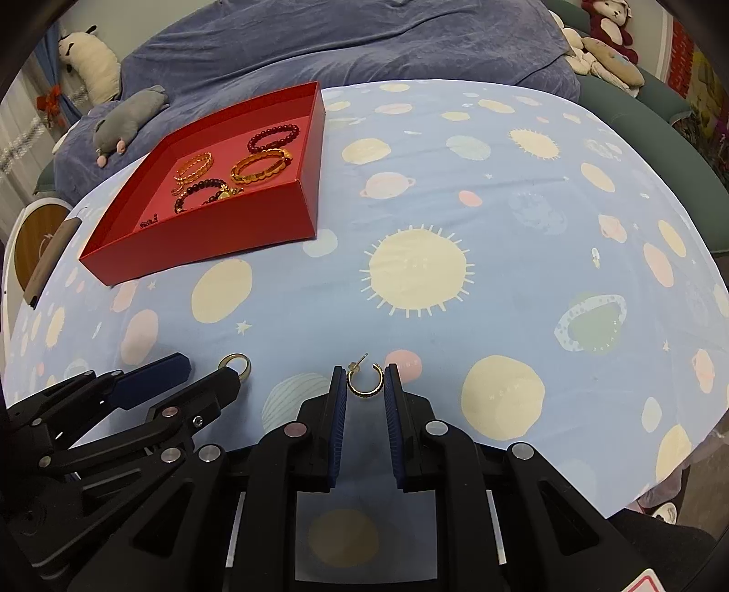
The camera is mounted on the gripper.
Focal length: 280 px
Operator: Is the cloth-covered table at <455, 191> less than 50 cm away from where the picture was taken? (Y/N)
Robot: Y
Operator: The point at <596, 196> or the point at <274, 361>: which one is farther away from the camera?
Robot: point at <596, 196>
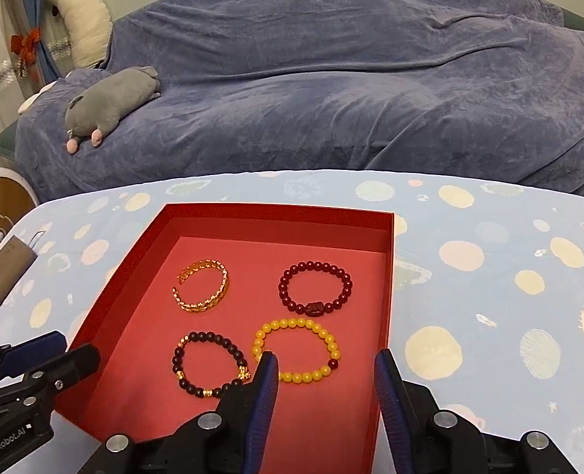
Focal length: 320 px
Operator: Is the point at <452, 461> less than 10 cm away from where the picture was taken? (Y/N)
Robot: Y
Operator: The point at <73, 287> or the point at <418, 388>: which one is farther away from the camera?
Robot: point at <73, 287>
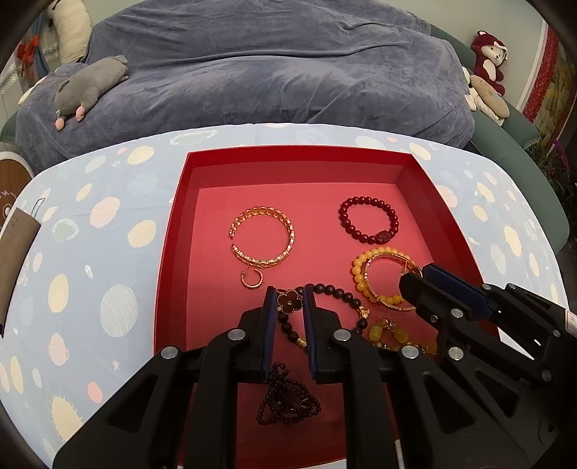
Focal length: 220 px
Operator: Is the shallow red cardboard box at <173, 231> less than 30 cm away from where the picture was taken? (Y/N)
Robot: Y
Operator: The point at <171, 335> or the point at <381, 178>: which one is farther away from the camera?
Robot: point at <381, 178>
